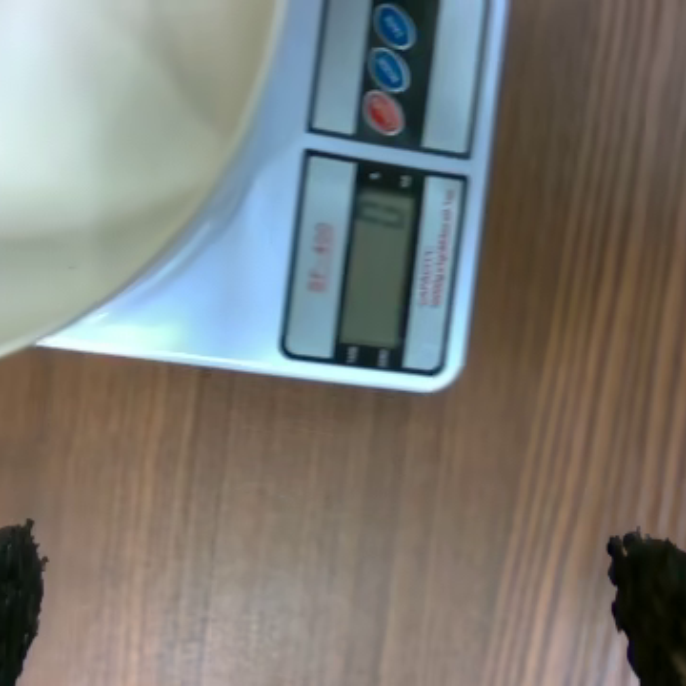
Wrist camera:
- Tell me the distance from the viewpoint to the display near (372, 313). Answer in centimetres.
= 20.4
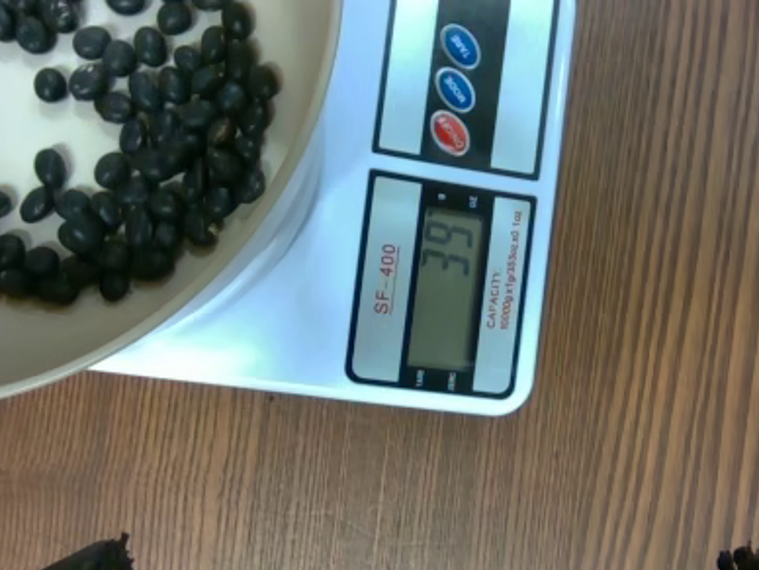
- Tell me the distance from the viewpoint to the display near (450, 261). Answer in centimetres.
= 20.5
